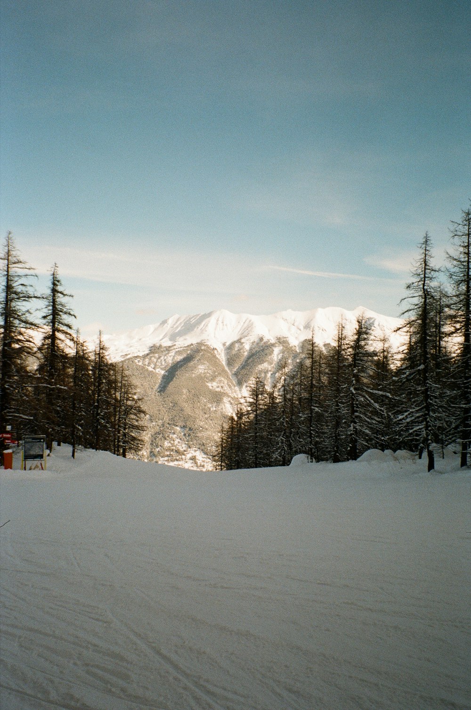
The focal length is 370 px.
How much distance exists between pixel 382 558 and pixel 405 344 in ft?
80.1

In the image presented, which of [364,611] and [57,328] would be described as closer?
[364,611]

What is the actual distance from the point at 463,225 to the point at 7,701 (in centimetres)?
2351

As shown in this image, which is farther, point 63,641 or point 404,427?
point 404,427

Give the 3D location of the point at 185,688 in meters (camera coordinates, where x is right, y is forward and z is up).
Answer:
(-0.41, 3.06, -2.76)

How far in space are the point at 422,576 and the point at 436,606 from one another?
0.96 meters

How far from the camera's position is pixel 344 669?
10.8 ft

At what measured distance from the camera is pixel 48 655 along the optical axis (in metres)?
3.49

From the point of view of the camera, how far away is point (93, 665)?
336 cm

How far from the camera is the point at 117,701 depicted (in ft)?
9.62

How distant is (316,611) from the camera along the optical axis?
4285mm

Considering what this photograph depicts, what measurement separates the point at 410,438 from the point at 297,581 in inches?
754

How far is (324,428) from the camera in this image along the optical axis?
36.0 meters

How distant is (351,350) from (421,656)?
94.2 feet

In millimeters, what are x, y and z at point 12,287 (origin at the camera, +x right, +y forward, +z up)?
(-13318, 22125, 4016)

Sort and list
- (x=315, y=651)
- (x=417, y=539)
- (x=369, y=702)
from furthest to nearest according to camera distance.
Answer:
(x=417, y=539)
(x=315, y=651)
(x=369, y=702)

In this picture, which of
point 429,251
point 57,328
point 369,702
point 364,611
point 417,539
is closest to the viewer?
point 369,702

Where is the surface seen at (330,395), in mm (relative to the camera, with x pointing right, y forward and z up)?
(9466, 36875, -4016)

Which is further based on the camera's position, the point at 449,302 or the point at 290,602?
the point at 449,302

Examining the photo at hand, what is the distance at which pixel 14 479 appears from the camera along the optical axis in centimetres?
1725

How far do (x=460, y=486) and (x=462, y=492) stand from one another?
1.31m

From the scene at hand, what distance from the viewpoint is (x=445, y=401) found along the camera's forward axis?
21922mm

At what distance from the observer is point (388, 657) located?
11.4 feet
